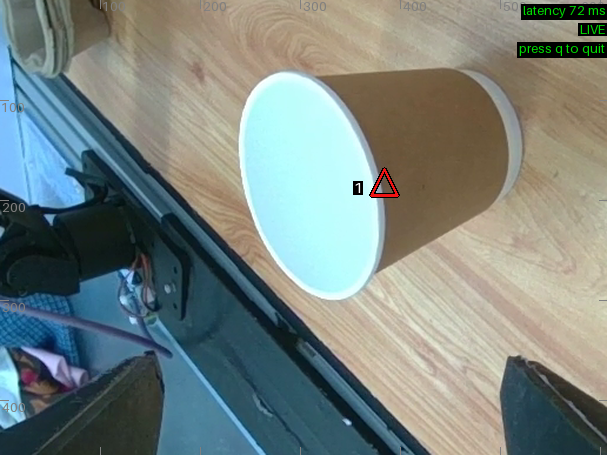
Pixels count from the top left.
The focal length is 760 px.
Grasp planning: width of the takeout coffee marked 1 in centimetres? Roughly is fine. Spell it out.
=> seven centimetres
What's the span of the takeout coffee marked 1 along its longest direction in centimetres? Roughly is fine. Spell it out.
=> eleven centimetres
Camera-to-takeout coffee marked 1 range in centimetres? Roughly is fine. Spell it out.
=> twenty-six centimetres
